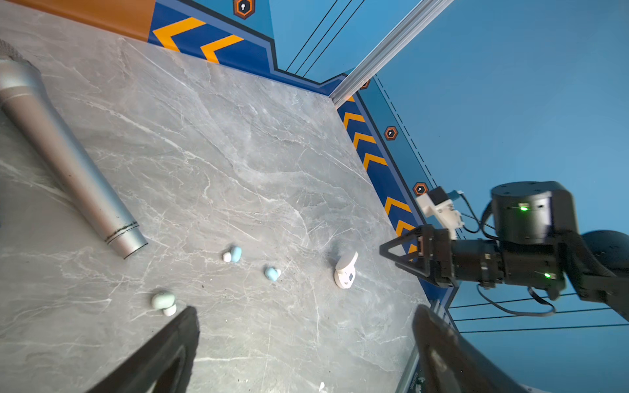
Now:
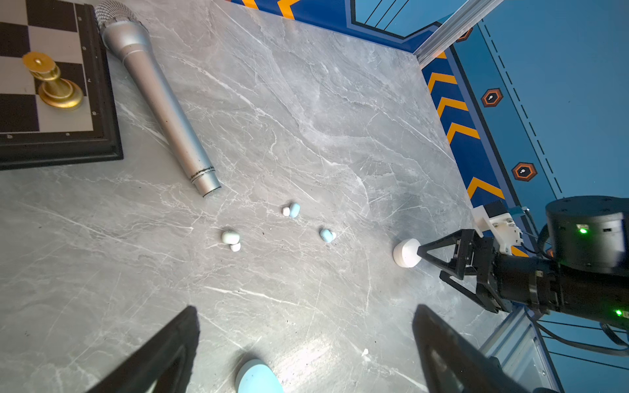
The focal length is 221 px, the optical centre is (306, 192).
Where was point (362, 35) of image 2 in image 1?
[285, 80]
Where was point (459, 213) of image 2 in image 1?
[381, 229]
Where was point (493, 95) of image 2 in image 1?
[392, 131]
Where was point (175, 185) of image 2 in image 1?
[83, 250]
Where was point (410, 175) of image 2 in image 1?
[340, 201]
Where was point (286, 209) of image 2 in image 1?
[227, 255]
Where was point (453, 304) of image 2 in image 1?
[388, 312]
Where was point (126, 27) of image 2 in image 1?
[6, 67]
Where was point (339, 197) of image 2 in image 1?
[280, 232]
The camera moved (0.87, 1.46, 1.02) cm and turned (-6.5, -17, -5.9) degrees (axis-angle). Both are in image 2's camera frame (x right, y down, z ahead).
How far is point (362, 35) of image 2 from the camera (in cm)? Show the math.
Match in image 1: (285, 80)
Lens distortion: small, but non-square pixels can throw off triangulation
Depth ≈ 58.2 cm
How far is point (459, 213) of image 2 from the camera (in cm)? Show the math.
Match in image 1: (381, 229)
Lens distortion: small
With the camera's turn undone = (381, 229) rotated by (6.5, 17, 5.9) degrees = (459, 220)
Disparity in y = 220 - 213 = 7 px, too small to triangulate
Depth ≈ 55.5 cm
